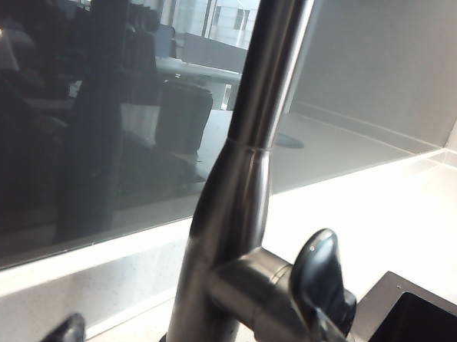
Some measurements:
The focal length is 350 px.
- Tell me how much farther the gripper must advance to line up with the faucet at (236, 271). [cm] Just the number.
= 6.6
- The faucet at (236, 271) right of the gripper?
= yes
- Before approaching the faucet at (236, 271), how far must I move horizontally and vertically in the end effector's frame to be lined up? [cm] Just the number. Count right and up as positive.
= (1.2, -4.3)
